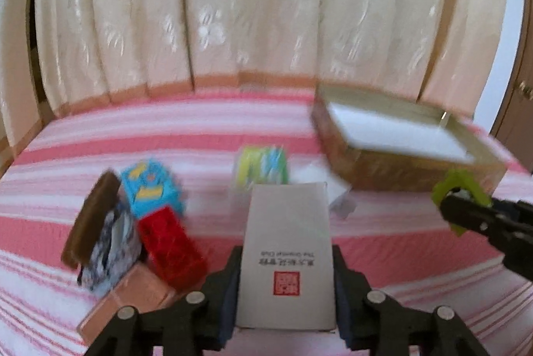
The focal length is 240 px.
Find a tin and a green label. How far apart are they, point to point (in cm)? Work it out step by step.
Tin: pixel (390, 163), depth ≈ 22.3 cm
Green label: pixel (262, 167), depth ≈ 21.7 cm
Difference in the image plane ≈ 12.7 cm
Depth difference = 22.3 − 21.7 = 0.6 cm
Total distance = √(difference in the image plane² + depth difference²) = √(12.7² + 0.6²) = 12.7 cm
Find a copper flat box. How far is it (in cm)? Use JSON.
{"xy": [137, 296], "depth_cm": 12.2}
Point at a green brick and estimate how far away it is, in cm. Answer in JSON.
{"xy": [462, 181], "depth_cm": 13.1}
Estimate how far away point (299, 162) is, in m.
0.274
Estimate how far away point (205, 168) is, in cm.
25.0
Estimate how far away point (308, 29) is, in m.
0.359
